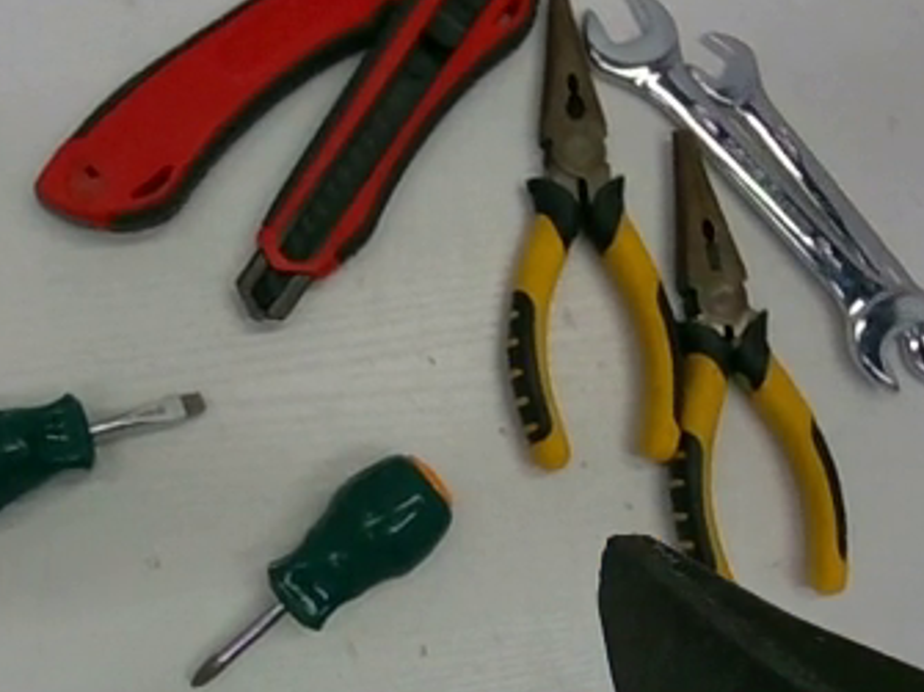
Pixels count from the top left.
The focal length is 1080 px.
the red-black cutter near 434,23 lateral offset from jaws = 2 in right.
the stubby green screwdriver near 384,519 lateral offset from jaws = 1 in right.
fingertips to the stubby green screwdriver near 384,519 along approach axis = 4 in.
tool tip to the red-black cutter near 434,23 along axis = 10 in.
